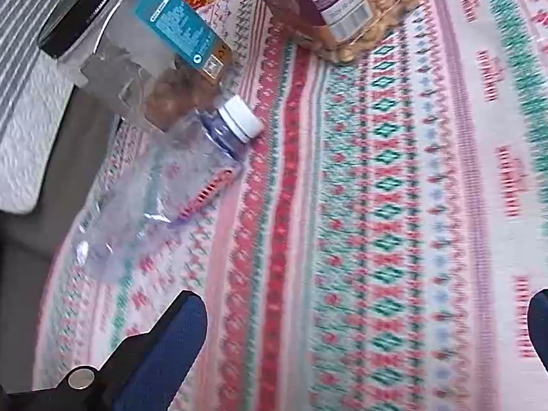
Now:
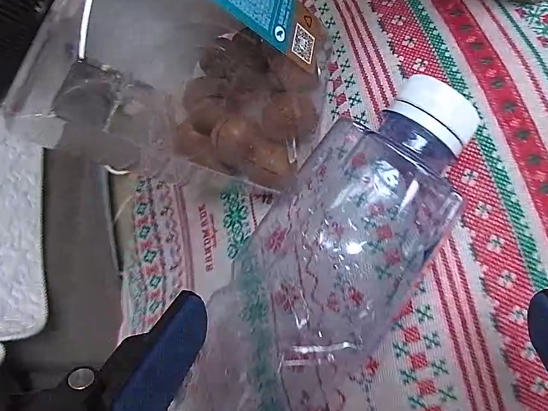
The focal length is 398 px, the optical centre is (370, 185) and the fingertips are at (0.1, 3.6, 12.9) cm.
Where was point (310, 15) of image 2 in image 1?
[227, 50]
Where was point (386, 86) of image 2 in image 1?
[246, 100]
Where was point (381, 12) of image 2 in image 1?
[266, 56]
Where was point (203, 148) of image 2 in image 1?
[152, 114]
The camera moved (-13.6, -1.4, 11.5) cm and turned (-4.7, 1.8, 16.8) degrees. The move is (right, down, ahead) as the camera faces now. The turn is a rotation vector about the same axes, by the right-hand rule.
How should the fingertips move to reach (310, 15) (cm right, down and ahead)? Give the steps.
Same point in image 1: (227, 50)
Lens distortion: too large to triangulate
Depth: about 18.2 cm
Right of the camera: about -2.9 cm
Down from the camera: about -8.4 cm
From the fingertips = (right, down, depth) - fingertips = (-2.9, -8.4, 18.2) - (0.1, 3.6, 12.9) = (-3.0, -12.0, 5.3) cm
Is that point where the fingertips would close? no
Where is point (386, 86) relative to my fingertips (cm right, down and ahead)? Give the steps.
Same point in image 1: (246, 100)
Lens distortion: too large to triangulate
Depth: about 18.1 cm
Right of the camera = (x - centre x) * depth / focal length = (386 - 370) * 18.1 / 398 = 0.7 cm
Down from the camera = (y - centre y) * depth / focal length = (86 - 185) * 18.1 / 398 = -4.5 cm
From the fingertips = (right, down, depth) - fingertips = (0.7, -4.5, 18.1) - (0.1, 3.6, 12.9) = (0.6, -8.1, 5.2) cm
Is that point where the fingertips would close? no
